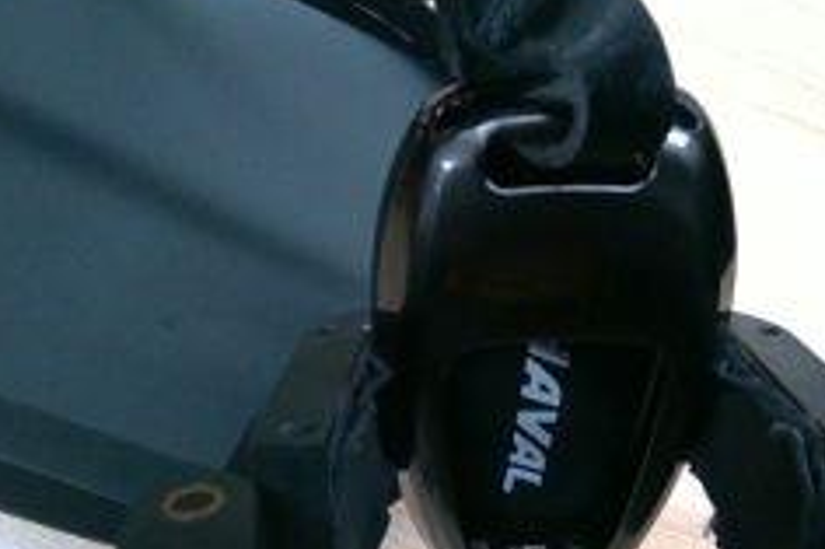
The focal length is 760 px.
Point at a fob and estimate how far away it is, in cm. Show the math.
Location: (554, 274)
Opposite edges: (372, 334), (714, 344)
Size in pixels = sqrt((714 - 372)^2 + (344 - 334)^2) = 342 px
Real size ≈ 4.1 cm
Depth = focal length * real size / size in pixels = 760 * 4.1 / 342 = 9.1 cm
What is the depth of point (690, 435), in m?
0.096
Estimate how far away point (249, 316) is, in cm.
20.8
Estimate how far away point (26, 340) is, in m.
0.202
